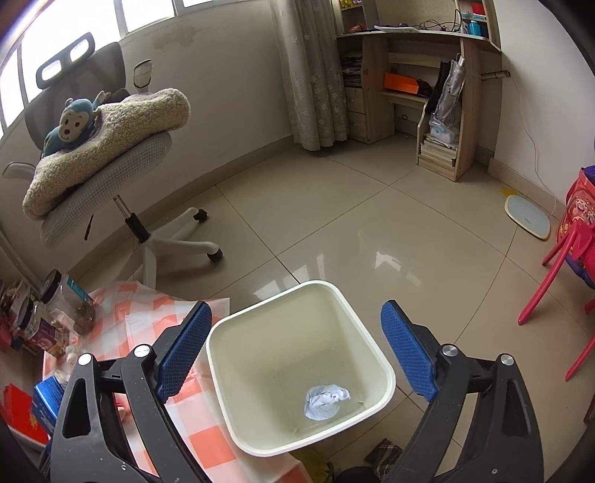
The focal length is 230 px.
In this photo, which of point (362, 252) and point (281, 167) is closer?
point (362, 252)

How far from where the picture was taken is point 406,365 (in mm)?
79

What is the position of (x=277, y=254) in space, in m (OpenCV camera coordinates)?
(-0.070, 0.039, 0.795)

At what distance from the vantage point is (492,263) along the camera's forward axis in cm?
56.3

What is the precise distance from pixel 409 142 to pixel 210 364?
60.65 inches

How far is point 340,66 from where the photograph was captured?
3.259ft

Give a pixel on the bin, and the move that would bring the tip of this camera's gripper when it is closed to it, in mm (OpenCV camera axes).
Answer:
[387,375], offset (112, 130, 109)

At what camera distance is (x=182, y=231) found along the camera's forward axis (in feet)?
3.19

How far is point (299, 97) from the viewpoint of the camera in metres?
1.03

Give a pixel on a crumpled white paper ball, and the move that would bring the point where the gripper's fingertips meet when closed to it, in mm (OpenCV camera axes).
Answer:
(325, 401), offset (56, 285, 252)

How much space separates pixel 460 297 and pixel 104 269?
1.64m

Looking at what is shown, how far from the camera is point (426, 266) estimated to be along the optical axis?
0.64 meters

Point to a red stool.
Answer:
(544, 285)

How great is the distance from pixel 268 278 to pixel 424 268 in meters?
0.50

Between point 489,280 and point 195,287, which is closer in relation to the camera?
point 489,280

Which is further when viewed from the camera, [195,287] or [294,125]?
[294,125]

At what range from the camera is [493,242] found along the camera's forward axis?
61.5cm

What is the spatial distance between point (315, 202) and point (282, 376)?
2.321ft

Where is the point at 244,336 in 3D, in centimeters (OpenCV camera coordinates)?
(-9.0, 16.0, 36.3)

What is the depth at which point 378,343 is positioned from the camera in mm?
517
